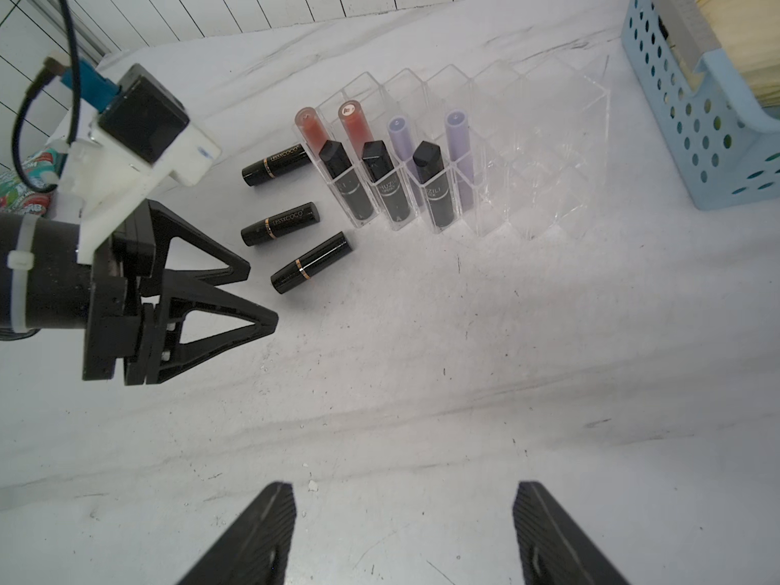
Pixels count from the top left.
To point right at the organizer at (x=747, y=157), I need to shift twenty centimetres right and seven centimetres up.
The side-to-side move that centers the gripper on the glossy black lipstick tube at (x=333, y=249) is seven centimetres left.
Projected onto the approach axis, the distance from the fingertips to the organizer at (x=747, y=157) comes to sixteen centimetres.
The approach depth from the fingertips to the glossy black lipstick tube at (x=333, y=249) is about twenty-four centimetres.
